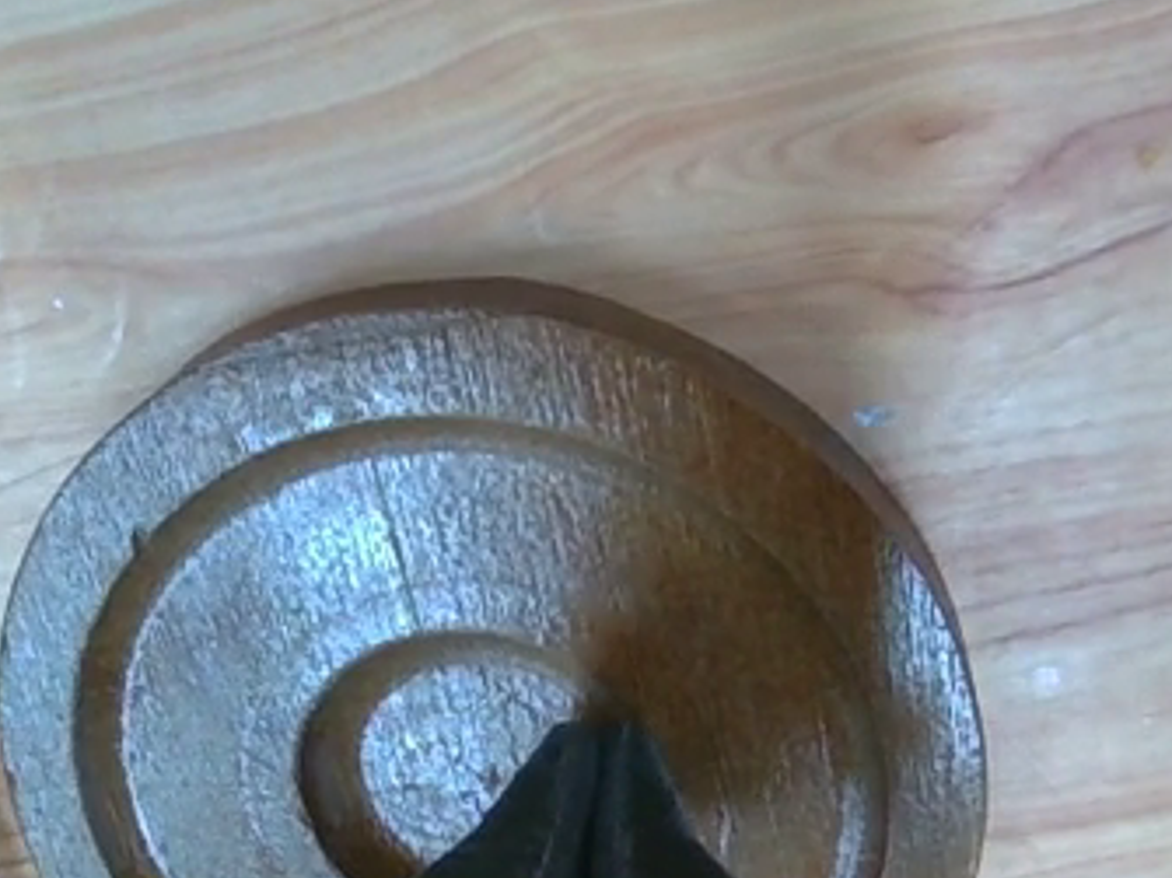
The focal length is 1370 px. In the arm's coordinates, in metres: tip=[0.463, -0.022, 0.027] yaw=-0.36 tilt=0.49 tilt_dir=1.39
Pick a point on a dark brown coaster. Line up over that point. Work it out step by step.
Dark brown coaster: pixel (414, 526)
Where the gripper would land: (608, 732)
Offset right in the picture: about -0.018 m
Offset up in the picture: about 0.028 m
Picture right, in the arm's axes = (cos(yaw), sin(yaw)) = (cos(-0.36), sin(-0.36)) = (0.936, -0.352)
Picture up, in the arm's axes = (-sin(yaw), cos(yaw)) = (0.352, 0.936)
Move = offset right * picture right + offset up * picture up = -0.018 * (0.936, -0.352) + 0.028 * (0.352, 0.936) = (-0.007, 0.033) m
New position = tip + move = (0.463, -0.022) + (-0.007, 0.033) = (0.456, 0.011) m
Distance to move = sqrt((-0.007)^2 + 0.033^2) = 0.034 m
Lined up before moving (within 0.02 m)? 0.034 >= 0.02, so no
